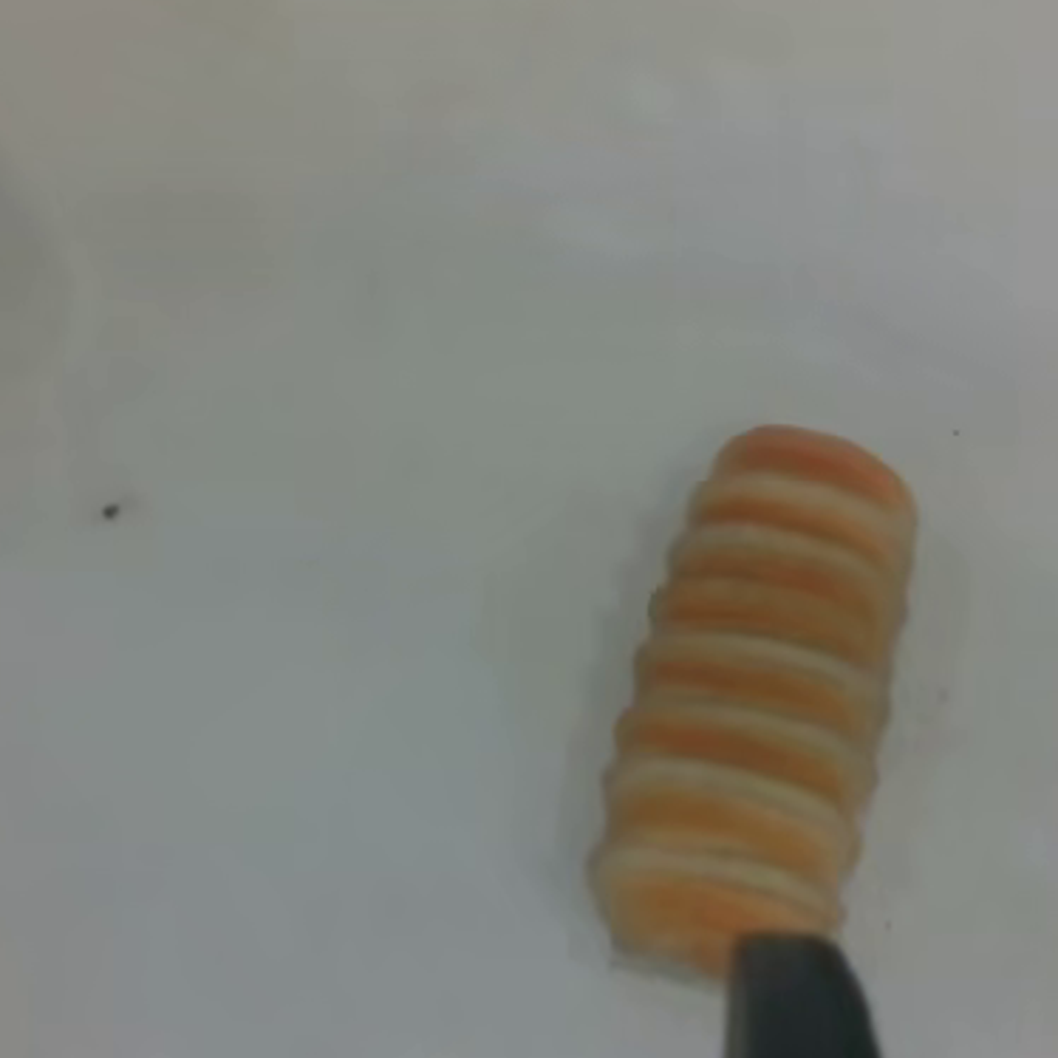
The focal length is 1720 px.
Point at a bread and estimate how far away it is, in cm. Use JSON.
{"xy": [742, 773], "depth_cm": 40.0}
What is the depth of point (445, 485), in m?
0.483
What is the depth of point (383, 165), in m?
0.531
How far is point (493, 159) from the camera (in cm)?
53.0
